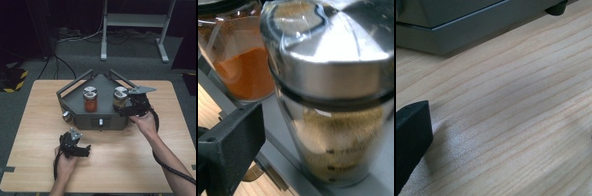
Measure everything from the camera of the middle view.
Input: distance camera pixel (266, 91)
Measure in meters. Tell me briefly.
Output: Estimated at 0.214 m.
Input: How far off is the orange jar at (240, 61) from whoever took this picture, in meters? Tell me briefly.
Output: Looks like 0.184 m.
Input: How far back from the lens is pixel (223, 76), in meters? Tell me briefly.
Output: Somewhere near 0.199 m.
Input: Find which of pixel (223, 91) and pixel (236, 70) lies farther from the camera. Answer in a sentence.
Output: Pixel (223, 91) lies farther out.
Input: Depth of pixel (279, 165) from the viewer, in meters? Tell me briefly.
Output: 0.138 m or so.
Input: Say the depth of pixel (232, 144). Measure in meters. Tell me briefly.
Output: About 0.072 m from the camera.
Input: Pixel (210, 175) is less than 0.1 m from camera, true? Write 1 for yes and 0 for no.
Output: 1
